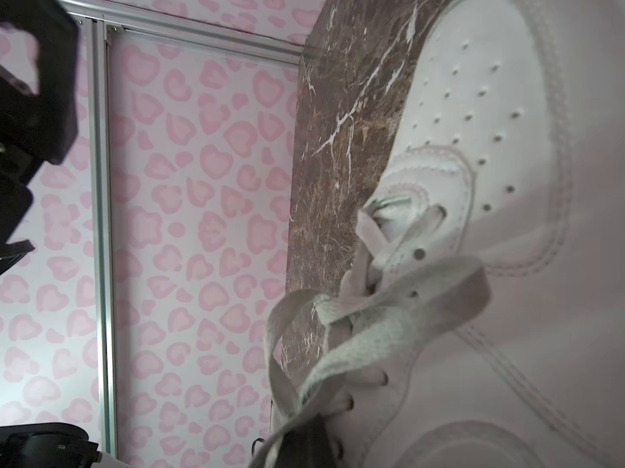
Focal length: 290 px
1. Do we move right or left to line up with the shoe?
right
2. From where this photo was taken, how far away is the shoe?
about 3.0 in
